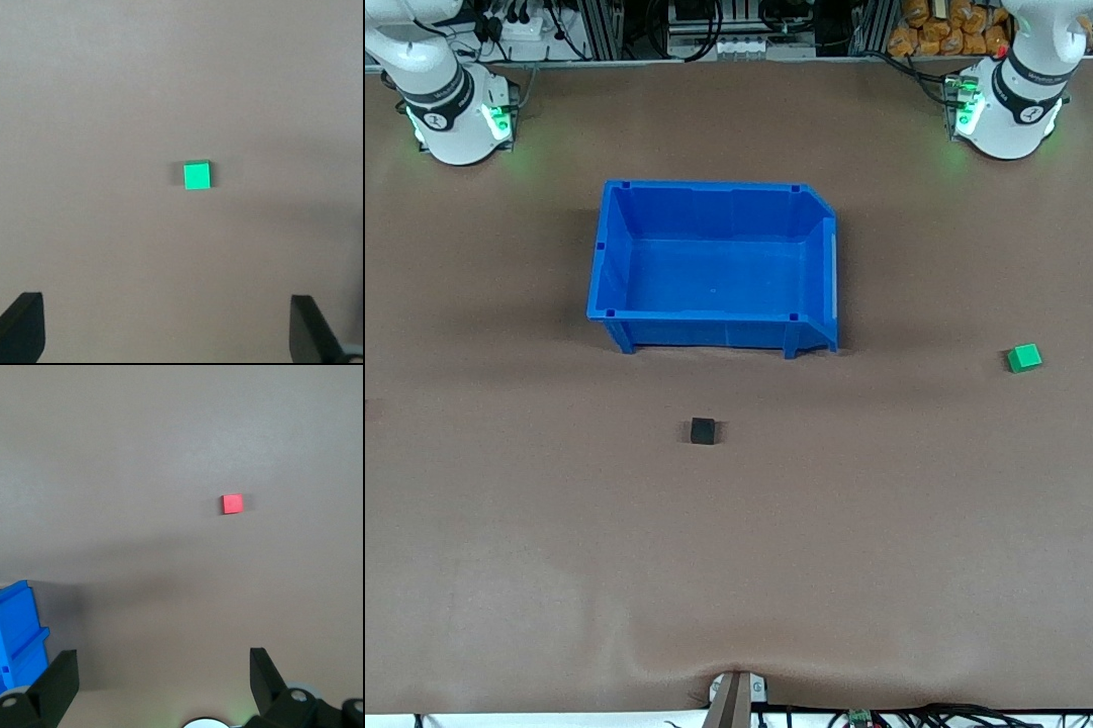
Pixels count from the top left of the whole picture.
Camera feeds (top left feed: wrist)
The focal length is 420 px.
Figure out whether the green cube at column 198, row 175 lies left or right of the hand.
Right.
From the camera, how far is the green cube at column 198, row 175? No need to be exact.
0.59 metres.
